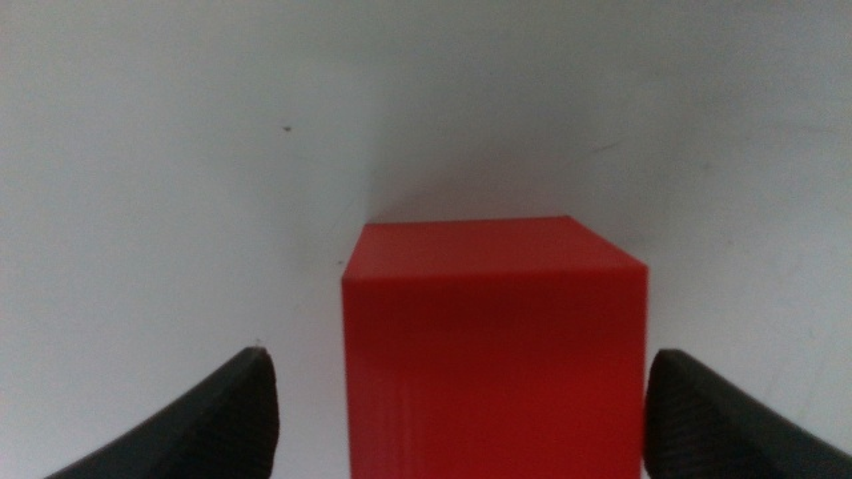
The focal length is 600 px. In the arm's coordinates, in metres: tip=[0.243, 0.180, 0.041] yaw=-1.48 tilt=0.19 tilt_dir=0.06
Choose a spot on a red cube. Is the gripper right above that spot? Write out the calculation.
Red cube: at (495, 349)
Going straight down, the gripper lands at: (459, 398)
Offset right in the image ≈ 0.005 m
Offset up in the image ≈ 0.016 m
Image right, in the arm's axes = (cos(yaw), sin(yaw)) = (cos(-1.48), sin(-1.48)) = (0.091, -0.996)
Image up, in the arm's axes = (-sin(yaw), cos(yaw)) = (0.996, 0.091)
Move = offset right × image right + offset up × image up = 0.005 × (0.091, -0.996) + 0.016 × (0.996, 0.091) = (0.016, -0.004) m
Goal = tip + move = (0.243, 0.180) + (0.016, -0.004) = (0.259, 0.176) m
Distance to move = √(0.016² + (-0.004)²) = 0.016 m
Lined up (within 0.02 m)? 0.016 < 0.02, so yes
